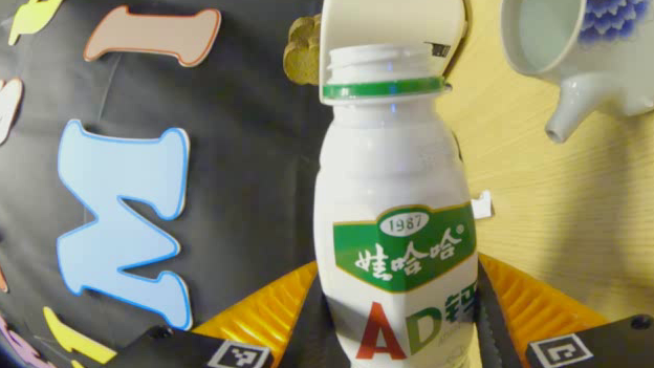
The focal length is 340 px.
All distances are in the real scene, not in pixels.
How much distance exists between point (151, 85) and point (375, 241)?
56.9 centimetres

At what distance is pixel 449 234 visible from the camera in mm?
99

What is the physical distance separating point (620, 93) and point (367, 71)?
0.296ft

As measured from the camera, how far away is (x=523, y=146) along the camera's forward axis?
22.8 centimetres

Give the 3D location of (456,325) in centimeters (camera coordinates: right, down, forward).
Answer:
(4.6, 6.6, 11.5)

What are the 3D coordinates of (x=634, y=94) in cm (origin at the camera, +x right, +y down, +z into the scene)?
(10.7, -3.0, 7.6)

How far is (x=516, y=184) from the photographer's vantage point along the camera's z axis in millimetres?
240

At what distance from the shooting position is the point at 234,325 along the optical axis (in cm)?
10.4

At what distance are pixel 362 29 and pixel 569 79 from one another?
10.76 inches

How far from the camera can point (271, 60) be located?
1.767 ft

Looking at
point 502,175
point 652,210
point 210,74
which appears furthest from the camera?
point 210,74

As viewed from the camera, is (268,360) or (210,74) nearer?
(268,360)

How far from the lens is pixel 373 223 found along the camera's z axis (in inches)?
3.80

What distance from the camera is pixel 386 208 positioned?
0.095 meters

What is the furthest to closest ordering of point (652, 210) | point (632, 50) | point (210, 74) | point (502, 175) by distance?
point (210, 74) → point (502, 175) → point (652, 210) → point (632, 50)

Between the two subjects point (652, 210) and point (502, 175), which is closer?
point (652, 210)

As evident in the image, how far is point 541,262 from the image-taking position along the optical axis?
19.9cm

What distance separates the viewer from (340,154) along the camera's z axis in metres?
0.100

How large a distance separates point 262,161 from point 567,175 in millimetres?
418

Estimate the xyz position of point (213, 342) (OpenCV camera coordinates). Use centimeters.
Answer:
(-3.6, 5.5, 8.6)

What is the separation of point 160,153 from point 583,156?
1.777 ft

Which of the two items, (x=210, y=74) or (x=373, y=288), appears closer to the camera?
(x=373, y=288)

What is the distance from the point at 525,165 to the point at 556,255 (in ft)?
0.283
